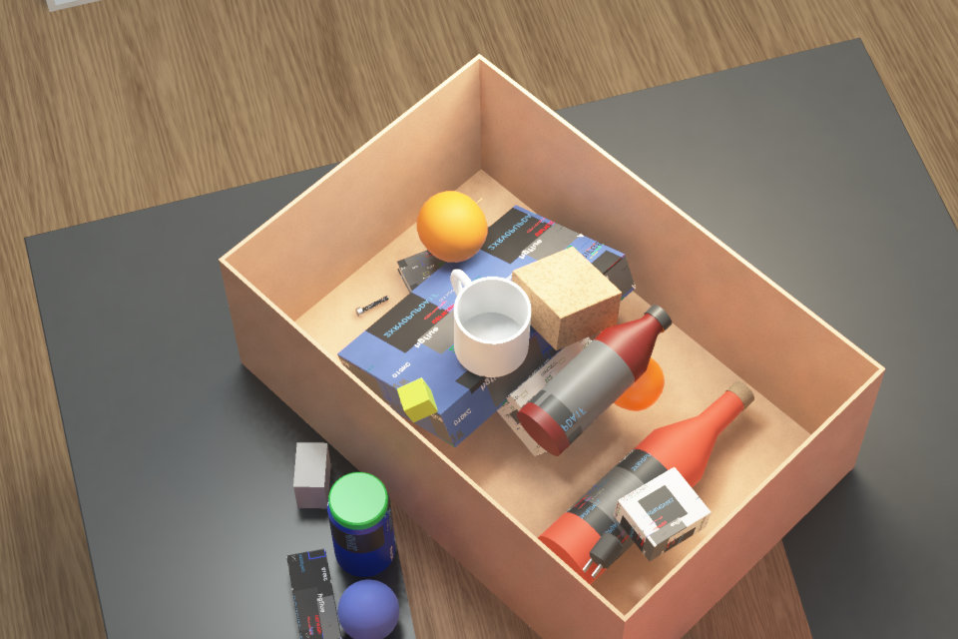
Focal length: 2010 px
Estimate depth: the charger at 604,552. Report lengths in cm. Around 213 cm
Where along the depth axis is the bottle at 635,472, counting from the camera (cm)? Around 219 cm
what is distance of the ball at 368,610 to the camera
Report lengths in cm. Around 213 cm
What's the depth of the spot at pixel 554,101 in this frame (cm)? Around 340 cm
Of the spot at pixel 626,555 and the spot at pixel 486,51, which one is farther from the camera? The spot at pixel 486,51
